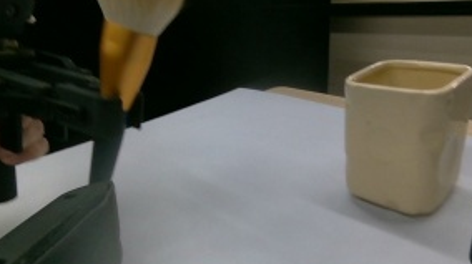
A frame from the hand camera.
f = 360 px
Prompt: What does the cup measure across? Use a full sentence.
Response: The estimated width of the cup is 0.095m.

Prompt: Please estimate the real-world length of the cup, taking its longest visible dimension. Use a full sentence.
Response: The longest visible dimension of the cup is 0.134m.

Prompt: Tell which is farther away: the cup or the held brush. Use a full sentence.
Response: Between the cup and the held brush, the more distant from the lens is the cup.

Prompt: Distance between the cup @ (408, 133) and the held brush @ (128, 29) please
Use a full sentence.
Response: The 3D distance between the cup and the held brush comes to 0.196m.

